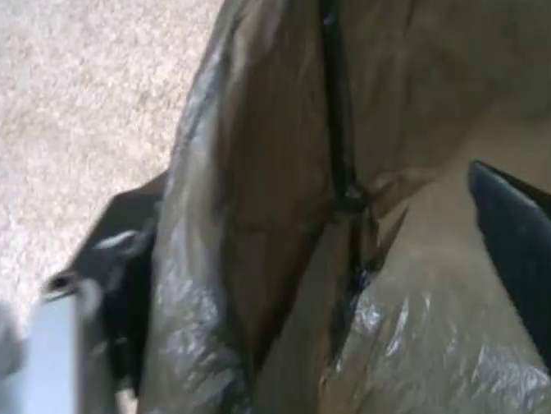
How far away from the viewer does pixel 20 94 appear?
0.365 m

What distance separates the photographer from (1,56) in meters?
0.380

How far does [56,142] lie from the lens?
34.8 centimetres

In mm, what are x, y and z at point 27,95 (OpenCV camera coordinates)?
(-224, -76, 364)

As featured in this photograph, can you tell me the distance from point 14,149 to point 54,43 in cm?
8.7

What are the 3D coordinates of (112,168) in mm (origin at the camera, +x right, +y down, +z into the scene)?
(-135, -24, 337)

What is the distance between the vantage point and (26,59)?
37.8cm

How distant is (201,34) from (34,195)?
17.7 centimetres

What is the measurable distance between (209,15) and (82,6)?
0.129 metres

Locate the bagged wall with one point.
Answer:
(251,193)

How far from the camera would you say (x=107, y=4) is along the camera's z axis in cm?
39.3

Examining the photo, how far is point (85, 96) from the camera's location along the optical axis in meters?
0.360

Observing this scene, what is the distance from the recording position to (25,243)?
32.5 cm

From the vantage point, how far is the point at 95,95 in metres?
0.359

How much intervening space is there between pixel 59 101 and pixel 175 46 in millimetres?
109
